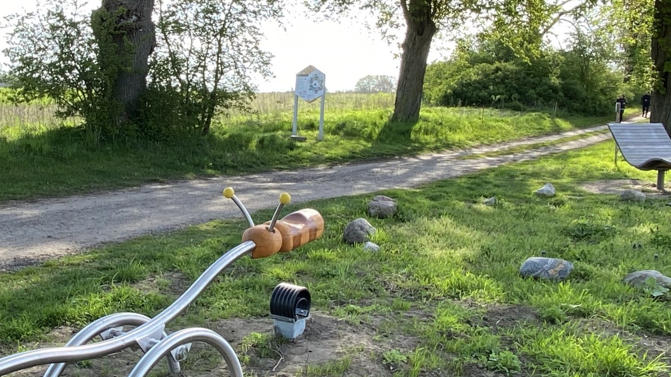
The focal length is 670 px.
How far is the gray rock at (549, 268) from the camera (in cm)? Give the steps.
Edge pixels: (520, 266), (572, 271)
True size ~ 34.5 cm
Apparent size = sqrt((572 - 520)**2 + (271 - 266)**2) = 52 px
Distance from the camera = focal length * true size / apparent size = 670 * 34.5 / 52 = 444.5 cm
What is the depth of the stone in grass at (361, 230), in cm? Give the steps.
Edge pixels: (343, 231), (375, 230)
True size ~ 27.1 cm
Apparent size = sqrt((375 - 343)**2 + (231 - 230)**2) = 32 px
Distance from the camera = focal length * true size / apparent size = 670 * 27.1 / 32 = 567.4 cm
